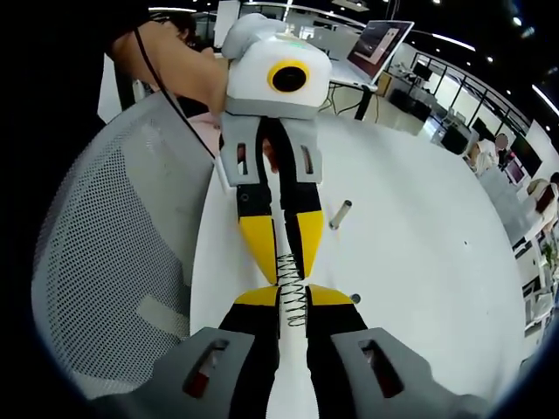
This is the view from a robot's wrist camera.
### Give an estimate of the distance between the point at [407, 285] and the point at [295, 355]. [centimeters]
About 19.9 cm.

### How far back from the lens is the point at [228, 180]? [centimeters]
Around 12.0 cm.

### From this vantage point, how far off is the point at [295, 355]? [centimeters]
Estimated at 16.0 cm.

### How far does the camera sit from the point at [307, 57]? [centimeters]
8.7 cm, roughly.

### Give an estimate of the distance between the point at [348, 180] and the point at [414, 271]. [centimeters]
It's about 21.5 cm.

